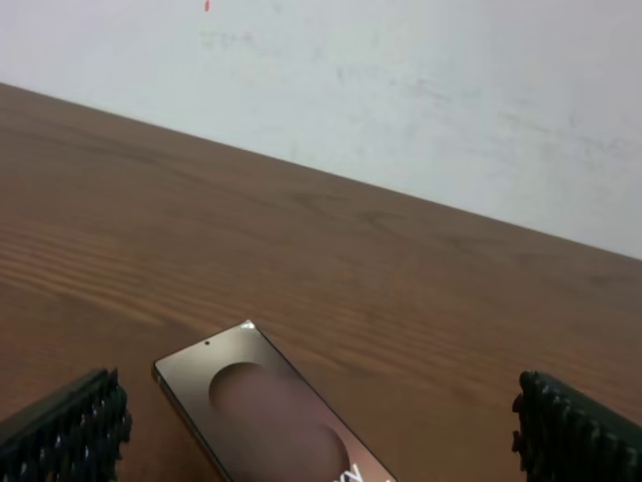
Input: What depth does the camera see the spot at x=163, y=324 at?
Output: 31.1 cm or so.
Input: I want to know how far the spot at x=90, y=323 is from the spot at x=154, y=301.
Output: 4.6 cm
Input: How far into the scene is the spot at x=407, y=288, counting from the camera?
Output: It's 42.9 cm away.
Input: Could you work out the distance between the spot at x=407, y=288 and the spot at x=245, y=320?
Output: approx 17.2 cm
